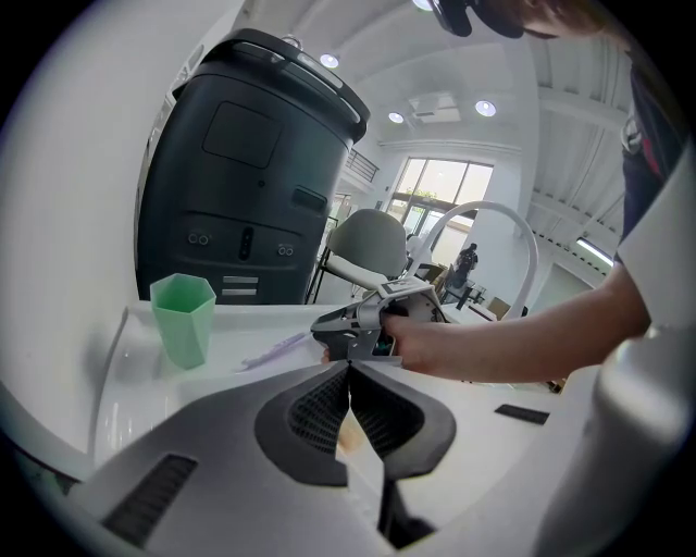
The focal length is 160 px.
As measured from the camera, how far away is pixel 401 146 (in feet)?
16.787

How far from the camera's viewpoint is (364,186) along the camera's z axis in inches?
242.15

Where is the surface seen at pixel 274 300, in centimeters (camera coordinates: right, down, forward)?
(-24.1, 7.3, 51.8)

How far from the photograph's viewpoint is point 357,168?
5.608m

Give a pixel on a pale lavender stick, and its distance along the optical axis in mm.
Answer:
(272, 351), 217 mm

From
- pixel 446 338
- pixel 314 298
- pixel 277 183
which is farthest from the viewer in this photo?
pixel 314 298

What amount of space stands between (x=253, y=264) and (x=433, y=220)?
573.2 centimetres

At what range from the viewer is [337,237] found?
32.67 inches

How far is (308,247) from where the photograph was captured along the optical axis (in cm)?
52.4

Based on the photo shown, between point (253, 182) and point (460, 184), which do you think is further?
point (460, 184)

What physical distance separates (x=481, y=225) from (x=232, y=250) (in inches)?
199.10

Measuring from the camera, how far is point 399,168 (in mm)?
5457

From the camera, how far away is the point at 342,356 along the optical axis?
7.80 inches

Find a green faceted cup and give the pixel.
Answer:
[184,316]

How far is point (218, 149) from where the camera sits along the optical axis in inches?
9.24

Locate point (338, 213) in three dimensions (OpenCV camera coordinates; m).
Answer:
(-0.345, -2.686, 6.481)

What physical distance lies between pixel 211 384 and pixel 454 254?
531.4 centimetres

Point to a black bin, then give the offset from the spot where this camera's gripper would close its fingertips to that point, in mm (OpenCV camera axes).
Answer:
(250, 186), offset (-230, -267, 208)

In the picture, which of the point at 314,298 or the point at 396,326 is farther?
the point at 314,298

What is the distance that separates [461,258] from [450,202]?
2.286m
